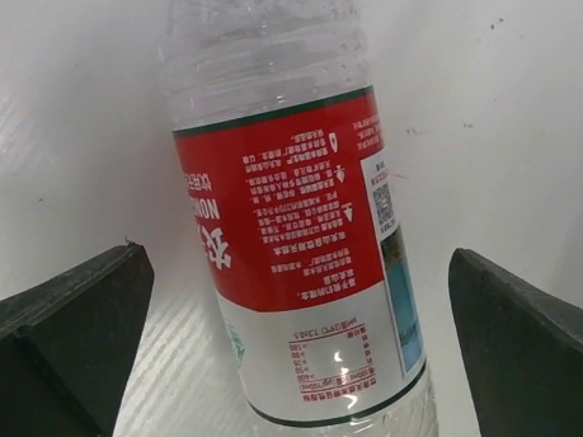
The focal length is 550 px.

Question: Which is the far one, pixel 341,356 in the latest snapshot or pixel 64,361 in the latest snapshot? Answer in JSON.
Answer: {"result": "pixel 341,356 in the latest snapshot"}

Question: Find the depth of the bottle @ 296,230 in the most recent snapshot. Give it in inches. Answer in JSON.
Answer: {"result_in": 6}

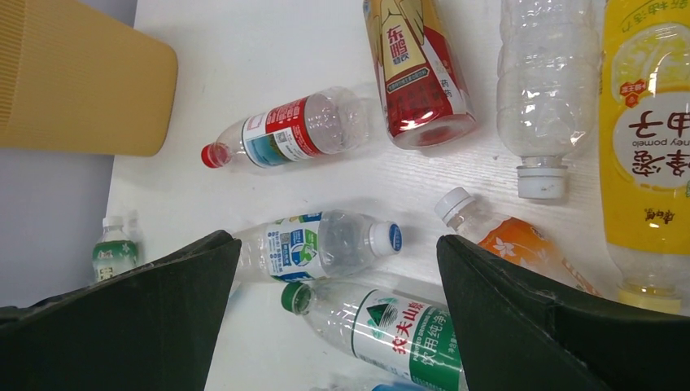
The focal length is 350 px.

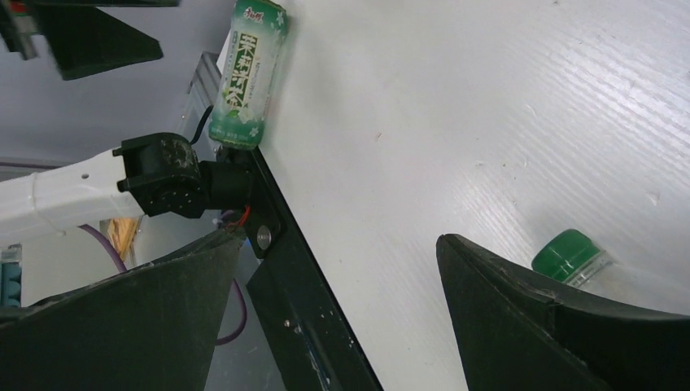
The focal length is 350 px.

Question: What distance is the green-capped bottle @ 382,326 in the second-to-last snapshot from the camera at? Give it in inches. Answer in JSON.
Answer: {"result_in": 11}

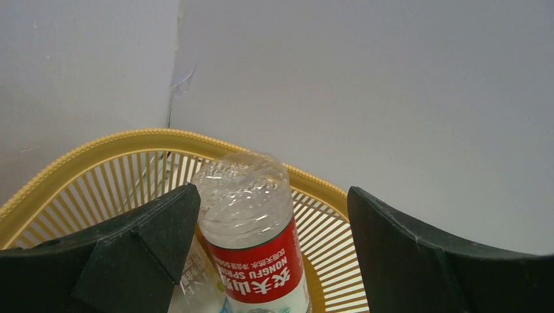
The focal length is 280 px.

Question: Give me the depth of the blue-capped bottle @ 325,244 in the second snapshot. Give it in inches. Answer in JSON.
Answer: {"result_in": 12}

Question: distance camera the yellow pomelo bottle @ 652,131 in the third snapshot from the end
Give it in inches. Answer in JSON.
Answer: {"result_in": 8}

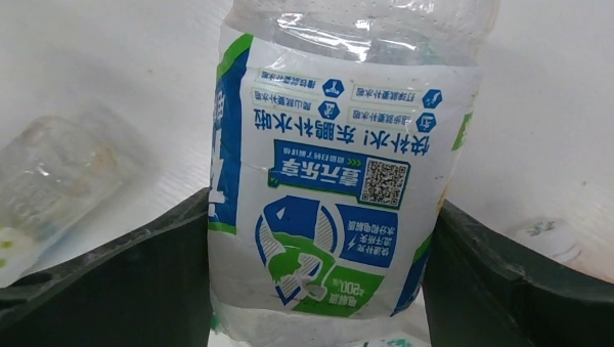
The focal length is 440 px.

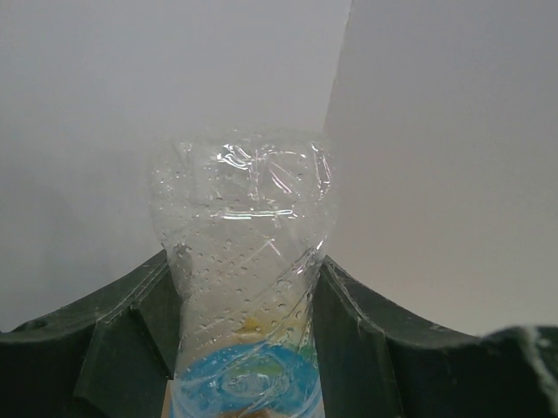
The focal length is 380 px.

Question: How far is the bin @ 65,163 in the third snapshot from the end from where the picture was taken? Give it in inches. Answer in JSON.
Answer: {"result_in": 7}

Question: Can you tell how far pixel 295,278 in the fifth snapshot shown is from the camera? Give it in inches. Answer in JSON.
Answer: {"result_in": 4}

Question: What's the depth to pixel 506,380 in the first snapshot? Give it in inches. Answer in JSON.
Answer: {"result_in": 4}

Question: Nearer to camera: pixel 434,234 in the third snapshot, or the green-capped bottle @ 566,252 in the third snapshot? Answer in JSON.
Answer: {"result": "green-capped bottle @ 566,252 in the third snapshot"}

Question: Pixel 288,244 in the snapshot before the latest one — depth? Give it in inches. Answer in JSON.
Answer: {"result_in": 4}

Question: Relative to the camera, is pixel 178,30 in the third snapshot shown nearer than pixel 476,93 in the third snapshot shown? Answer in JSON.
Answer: {"result": false}

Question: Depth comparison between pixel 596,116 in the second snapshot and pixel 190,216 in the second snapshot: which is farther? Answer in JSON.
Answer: {"result": "pixel 190,216 in the second snapshot"}

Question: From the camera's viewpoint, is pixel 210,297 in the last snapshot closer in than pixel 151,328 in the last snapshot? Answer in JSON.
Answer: {"result": false}

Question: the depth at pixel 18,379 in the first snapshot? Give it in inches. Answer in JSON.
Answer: {"result_in": 3}

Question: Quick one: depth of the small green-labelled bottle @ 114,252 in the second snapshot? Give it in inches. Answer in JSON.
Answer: {"result_in": 23}

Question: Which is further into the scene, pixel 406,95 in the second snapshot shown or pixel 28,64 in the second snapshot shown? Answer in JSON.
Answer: {"result": "pixel 28,64 in the second snapshot shown"}

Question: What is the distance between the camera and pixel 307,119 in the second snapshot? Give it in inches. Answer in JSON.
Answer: {"result_in": 13}

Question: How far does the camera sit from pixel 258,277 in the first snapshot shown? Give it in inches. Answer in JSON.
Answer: {"result_in": 6}

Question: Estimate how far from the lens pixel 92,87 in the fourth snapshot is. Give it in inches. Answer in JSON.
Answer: {"result_in": 12}

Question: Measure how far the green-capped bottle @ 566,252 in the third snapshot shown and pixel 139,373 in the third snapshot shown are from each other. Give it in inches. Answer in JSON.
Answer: {"result_in": 7}

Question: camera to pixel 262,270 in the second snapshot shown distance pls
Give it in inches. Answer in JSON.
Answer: {"result_in": 14}

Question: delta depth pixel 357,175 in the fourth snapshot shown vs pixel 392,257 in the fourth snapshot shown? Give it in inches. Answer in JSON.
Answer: {"result_in": 18}

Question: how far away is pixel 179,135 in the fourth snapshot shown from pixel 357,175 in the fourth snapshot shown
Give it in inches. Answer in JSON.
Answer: {"result_in": 16}

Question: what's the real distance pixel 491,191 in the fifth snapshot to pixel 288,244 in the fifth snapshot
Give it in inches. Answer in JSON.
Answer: {"result_in": 8}

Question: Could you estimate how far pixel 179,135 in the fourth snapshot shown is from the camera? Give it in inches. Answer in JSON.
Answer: {"result_in": 8}

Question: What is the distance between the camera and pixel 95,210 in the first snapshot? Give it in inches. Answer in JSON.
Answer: {"result_in": 7}

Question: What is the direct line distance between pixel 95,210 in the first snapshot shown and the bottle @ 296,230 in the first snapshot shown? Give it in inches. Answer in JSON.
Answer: {"result_in": 3}

